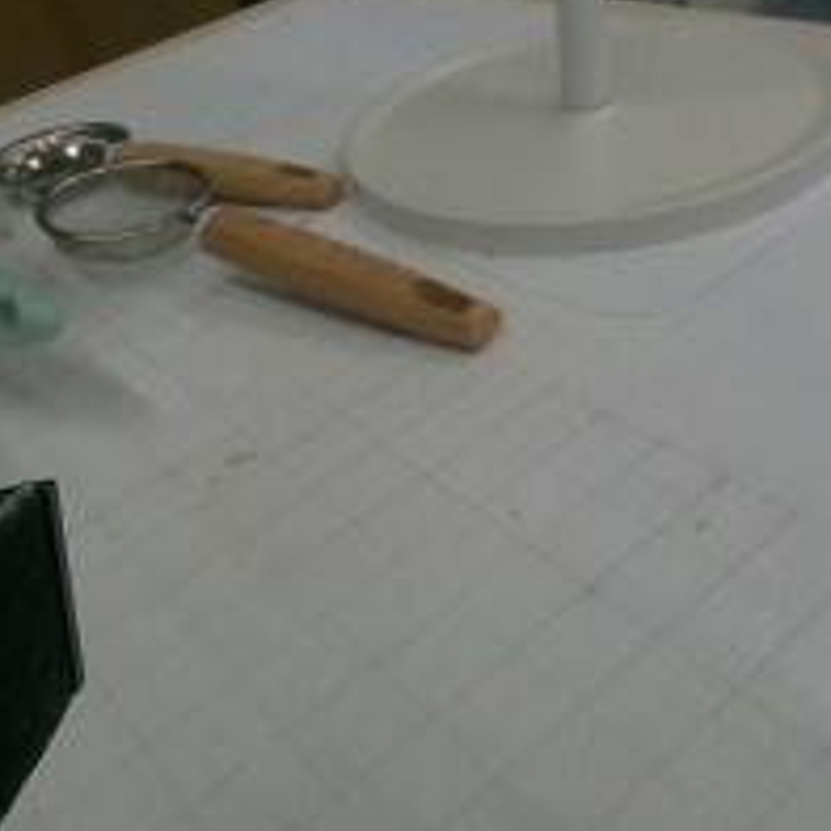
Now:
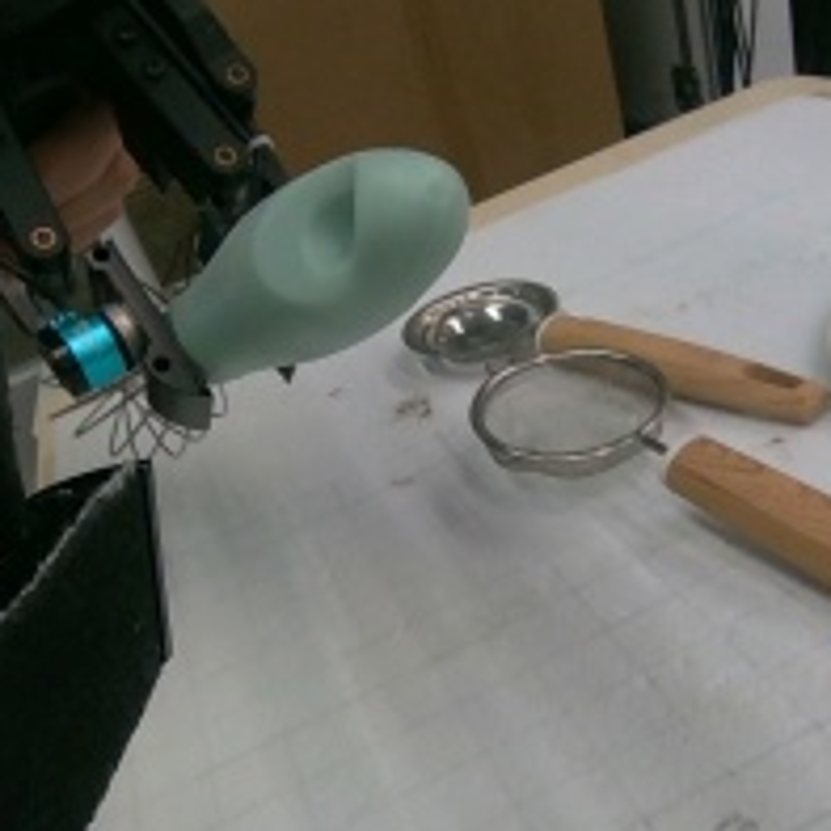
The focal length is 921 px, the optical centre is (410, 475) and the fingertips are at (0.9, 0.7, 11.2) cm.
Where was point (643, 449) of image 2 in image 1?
[188, 227]
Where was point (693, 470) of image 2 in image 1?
[221, 230]
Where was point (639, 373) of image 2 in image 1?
[190, 176]
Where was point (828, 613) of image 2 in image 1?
[323, 323]
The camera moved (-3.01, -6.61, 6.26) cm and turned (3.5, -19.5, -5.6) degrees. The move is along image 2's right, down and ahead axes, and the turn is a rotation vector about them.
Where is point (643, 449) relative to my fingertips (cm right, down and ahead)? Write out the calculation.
In image 1: (188, 227)
Lens distortion: small
Corrected for the turn = (188, 227) rotated by (-3.5, 19.5, 5.6) degrees = (528, 286)
Disparity in y = 286 - 449 = -163 px
Pixels from centre = 286 - 475 = -189 px
Depth = (focal length * move down - pixels from centre * move ahead) / disparity = (921 * (-6.61) - (-189) * 6.26) / (-163) = (-6087.81 - (-1183.14)) / (-163) = -4904.67 / (-163) = 30.1 cm
Right of the camera = (x - centre x) * depth / focal length = (643 - 410) * 30.1 / 921 = 7.6 cm
Down from the camera = (y - centre y) * depth / focal length = (449 - 475) * 30.1 / 921 = -0.8 cm
From the fingertips = (right, down, depth) - fingertips = (7.6, -0.8, 30.1) - (0.9, 0.7, 11.2) = (6.7, -1.5, 18.9) cm
Between the fingers? no
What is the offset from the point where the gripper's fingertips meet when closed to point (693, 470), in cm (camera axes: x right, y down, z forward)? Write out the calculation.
In image 1: (221, 230)
Lens distortion: small
Corrected for the turn = (221, 230) rotated by (-3.5, 19.5, 5.6) degrees = (560, 290)
Disparity in y = 290 - 470 = -180 px
Pixels from centre = 290 - 475 = -185 px
Depth = (focal length * move down - pixels from centre * move ahead) / disparity = (921 * (-6.61) - (-185) * 6.26) / (-180) = (-6087.81 - (-1158.1)) / (-180) = -4929.71 / (-180) = 27.4 cm
Right of the camera = (x - centre x) * depth / focal length = (693 - 410) * 27.4 / 921 = 8.4 cm
Down from the camera = (y - centre y) * depth / focal length = (470 - 475) * 27.4 / 921 = -0.1 cm
From the fingertips = (right, down, depth) - fingertips = (8.4, -0.1, 27.4) - (0.9, 0.7, 11.2) = (7.5, -0.8, 16.2) cm
Between the fingers? no
